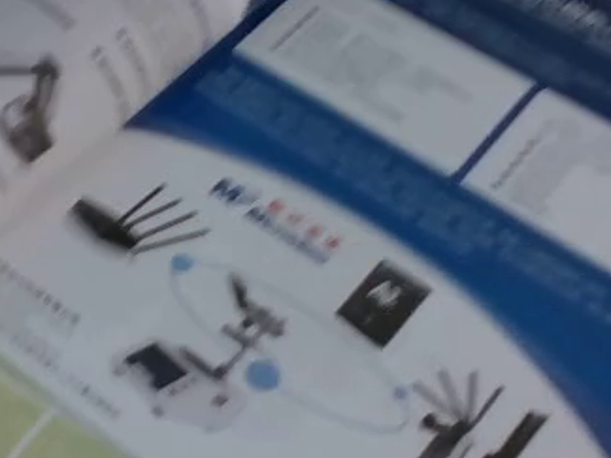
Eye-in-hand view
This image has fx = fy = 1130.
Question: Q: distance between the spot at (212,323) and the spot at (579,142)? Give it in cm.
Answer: Estimated: 16.2 centimeters.

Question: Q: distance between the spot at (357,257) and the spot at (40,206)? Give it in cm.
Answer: Estimated: 11.1 centimeters.

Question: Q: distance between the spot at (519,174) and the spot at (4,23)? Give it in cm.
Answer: Estimated: 19.1 centimeters.

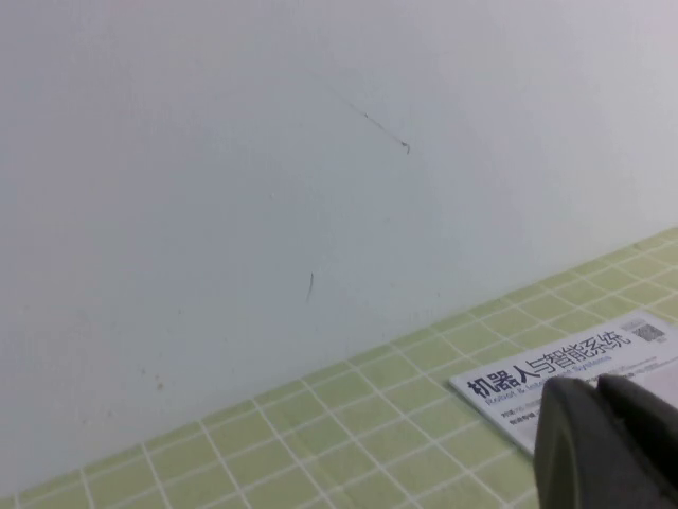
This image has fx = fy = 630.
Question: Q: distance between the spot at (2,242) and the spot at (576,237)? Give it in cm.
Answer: Estimated: 57.9 centimeters.

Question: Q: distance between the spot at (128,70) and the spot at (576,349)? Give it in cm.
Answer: Estimated: 44.8 centimeters.

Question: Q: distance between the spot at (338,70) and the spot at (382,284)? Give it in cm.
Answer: Estimated: 20.7 centimeters.

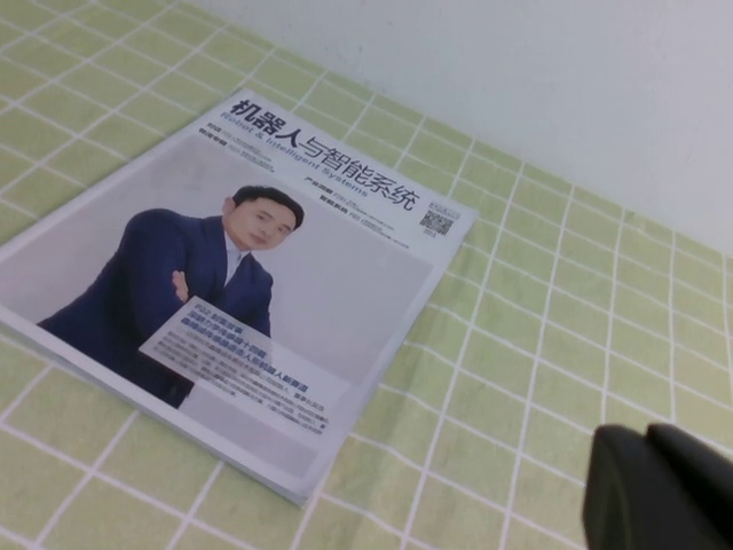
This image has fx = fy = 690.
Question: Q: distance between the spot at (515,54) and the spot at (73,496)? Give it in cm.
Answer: Estimated: 46.3 centimeters.

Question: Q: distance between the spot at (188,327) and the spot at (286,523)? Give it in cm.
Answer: Estimated: 12.3 centimeters.

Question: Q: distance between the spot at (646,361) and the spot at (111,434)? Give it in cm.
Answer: Estimated: 35.5 centimeters.

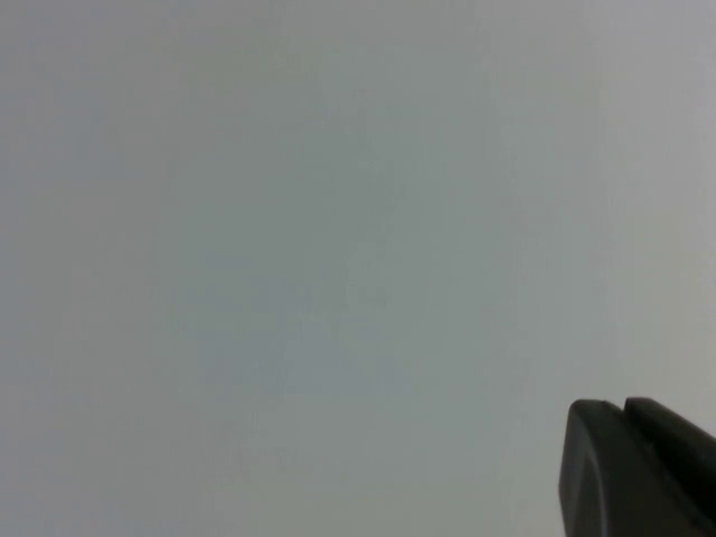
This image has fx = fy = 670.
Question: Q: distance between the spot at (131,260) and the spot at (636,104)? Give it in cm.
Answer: Estimated: 36.1 centimeters.

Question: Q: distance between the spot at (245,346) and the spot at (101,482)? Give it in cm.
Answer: Estimated: 13.9 centimeters.

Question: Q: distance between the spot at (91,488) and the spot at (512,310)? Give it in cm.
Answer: Estimated: 32.3 centimeters.

